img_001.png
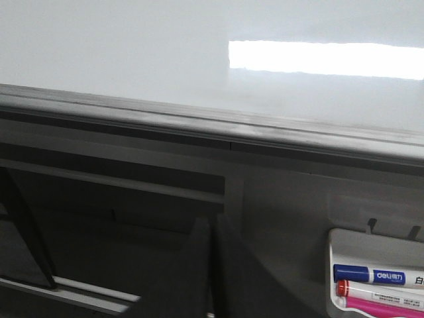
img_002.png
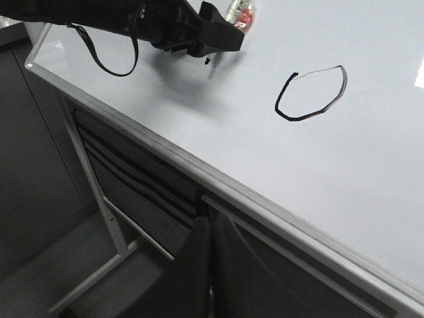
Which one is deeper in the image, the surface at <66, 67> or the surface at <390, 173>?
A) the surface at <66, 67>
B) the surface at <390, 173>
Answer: A
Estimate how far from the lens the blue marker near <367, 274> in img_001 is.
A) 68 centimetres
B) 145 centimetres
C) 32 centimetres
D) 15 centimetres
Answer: C
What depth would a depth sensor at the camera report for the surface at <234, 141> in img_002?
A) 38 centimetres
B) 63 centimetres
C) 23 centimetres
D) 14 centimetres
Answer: A
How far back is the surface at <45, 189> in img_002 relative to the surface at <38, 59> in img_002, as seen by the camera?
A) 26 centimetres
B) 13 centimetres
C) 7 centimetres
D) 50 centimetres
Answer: D
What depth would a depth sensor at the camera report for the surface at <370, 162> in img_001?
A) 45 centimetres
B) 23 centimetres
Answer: B
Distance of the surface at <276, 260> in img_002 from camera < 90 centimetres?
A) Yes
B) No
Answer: A
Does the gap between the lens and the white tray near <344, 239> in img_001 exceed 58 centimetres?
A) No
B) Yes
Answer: A
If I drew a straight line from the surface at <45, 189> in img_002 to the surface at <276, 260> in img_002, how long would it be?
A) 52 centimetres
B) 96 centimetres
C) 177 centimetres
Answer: B
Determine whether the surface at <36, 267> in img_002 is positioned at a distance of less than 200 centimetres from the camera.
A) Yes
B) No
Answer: A
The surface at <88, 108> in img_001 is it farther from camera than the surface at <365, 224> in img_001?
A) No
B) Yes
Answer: A
